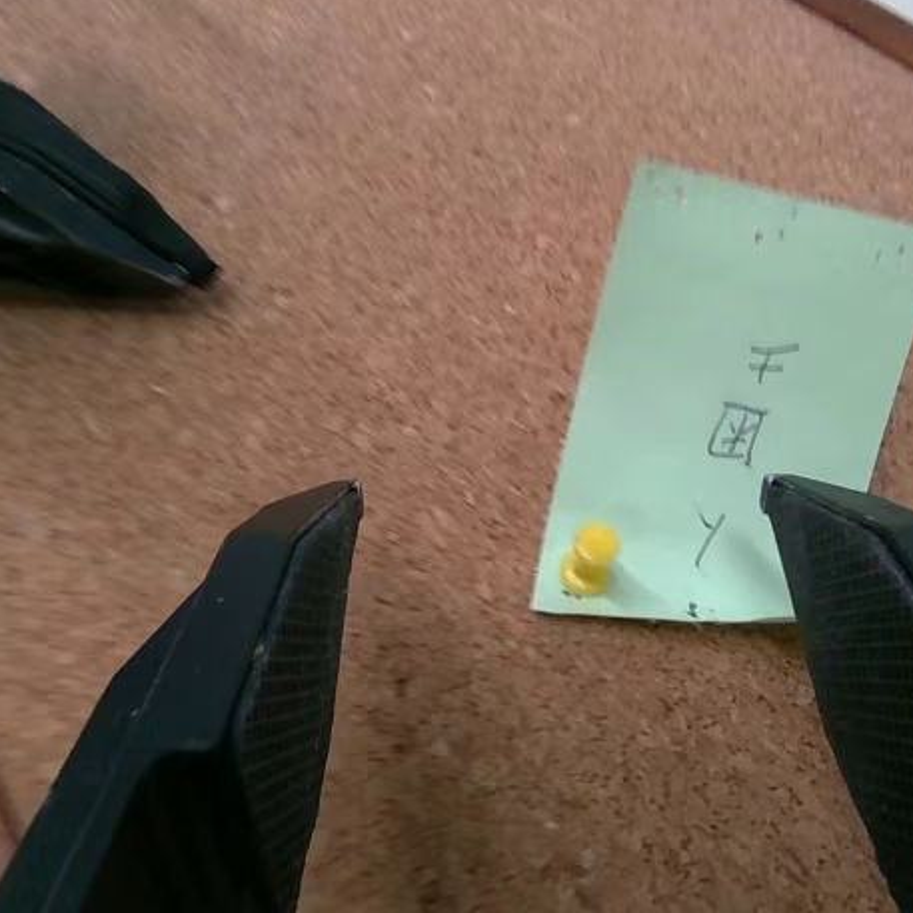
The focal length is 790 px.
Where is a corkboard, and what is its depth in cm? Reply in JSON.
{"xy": [400, 142], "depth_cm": 17.8}
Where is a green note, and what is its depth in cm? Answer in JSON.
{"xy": [760, 312], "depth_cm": 12.2}
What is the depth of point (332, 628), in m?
0.089
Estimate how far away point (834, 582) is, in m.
0.091
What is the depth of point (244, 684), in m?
0.061
